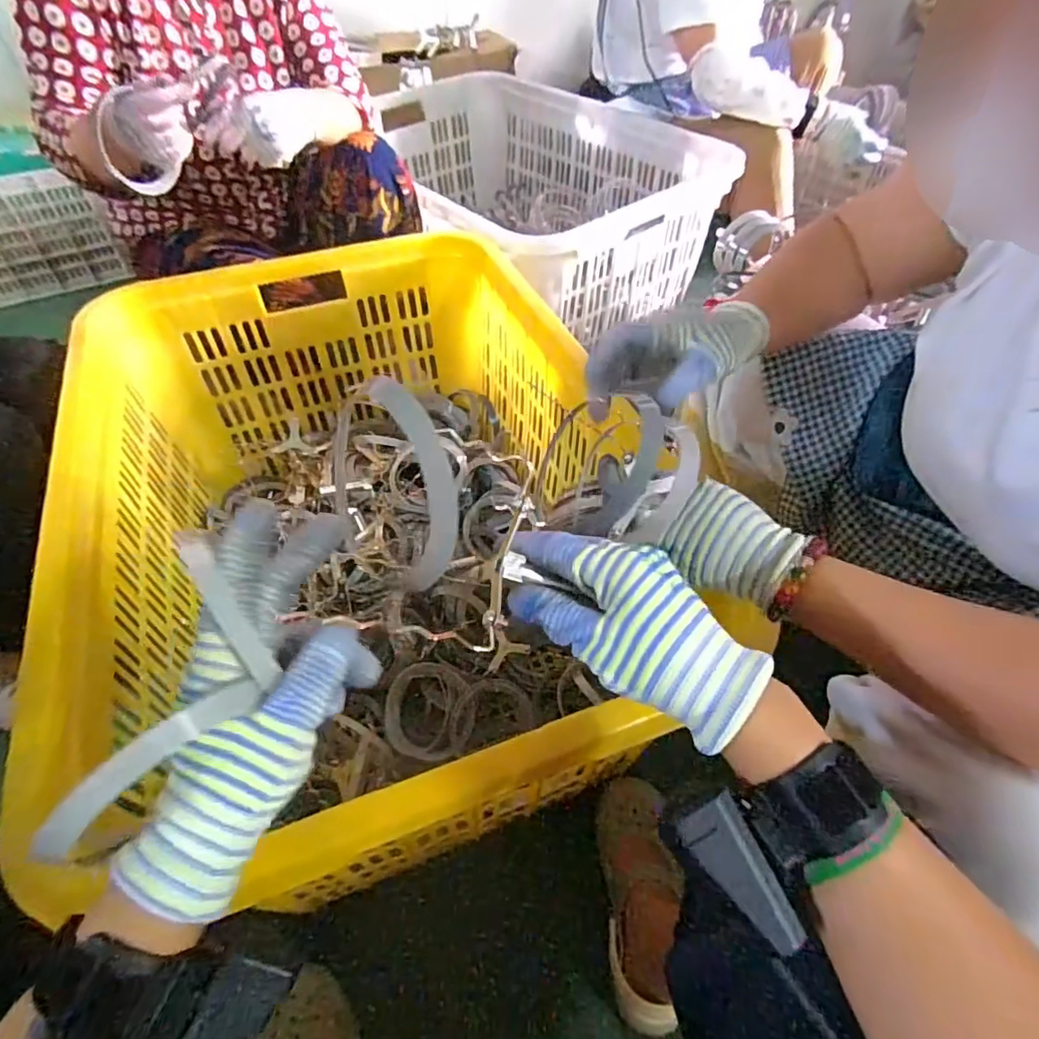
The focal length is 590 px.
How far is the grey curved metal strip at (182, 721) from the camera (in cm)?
24.2
